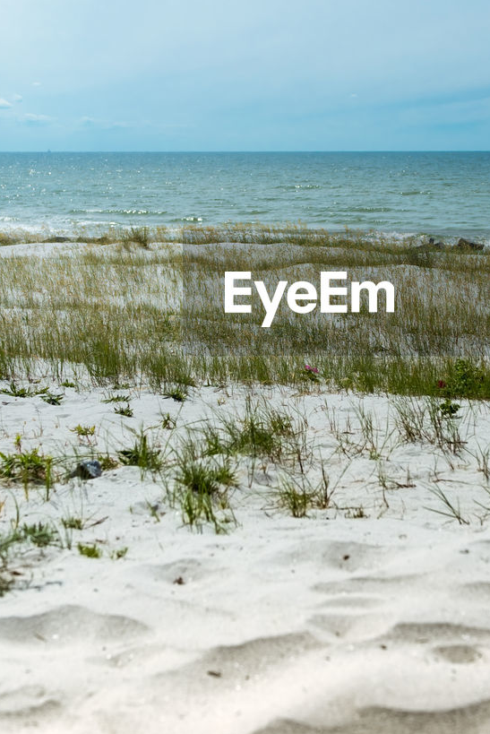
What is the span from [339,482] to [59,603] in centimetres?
189

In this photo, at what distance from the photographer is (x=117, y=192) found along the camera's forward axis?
60.5 metres

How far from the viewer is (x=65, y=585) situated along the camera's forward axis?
288 cm

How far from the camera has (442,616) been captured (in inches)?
92.4

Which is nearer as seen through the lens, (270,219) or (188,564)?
(188,564)

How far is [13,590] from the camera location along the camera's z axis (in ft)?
9.42

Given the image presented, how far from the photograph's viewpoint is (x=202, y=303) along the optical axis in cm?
1171

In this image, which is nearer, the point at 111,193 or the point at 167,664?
the point at 167,664

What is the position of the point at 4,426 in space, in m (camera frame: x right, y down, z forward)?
(-1.86, 0.44, 5.46)

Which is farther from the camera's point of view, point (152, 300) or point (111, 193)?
point (111, 193)

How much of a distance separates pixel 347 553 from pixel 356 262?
13123 millimetres

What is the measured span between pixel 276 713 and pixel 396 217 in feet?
113

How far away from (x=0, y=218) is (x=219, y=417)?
127ft

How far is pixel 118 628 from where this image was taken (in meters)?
2.54

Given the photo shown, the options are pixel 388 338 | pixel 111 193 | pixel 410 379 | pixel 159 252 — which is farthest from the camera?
pixel 111 193

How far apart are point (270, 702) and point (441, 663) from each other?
1.76 ft

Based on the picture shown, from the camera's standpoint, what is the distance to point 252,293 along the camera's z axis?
12.2 m

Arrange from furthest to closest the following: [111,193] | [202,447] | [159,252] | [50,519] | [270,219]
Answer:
[111,193] > [270,219] > [159,252] > [202,447] > [50,519]

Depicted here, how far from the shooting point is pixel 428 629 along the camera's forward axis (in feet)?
7.52

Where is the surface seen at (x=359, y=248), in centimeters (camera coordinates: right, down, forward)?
(319, -330, 1830)

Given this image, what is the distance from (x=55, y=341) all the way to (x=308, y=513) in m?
5.55

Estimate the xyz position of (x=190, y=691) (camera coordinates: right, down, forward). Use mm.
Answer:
(-159, 973, 2179)

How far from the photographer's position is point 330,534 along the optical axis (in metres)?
3.16
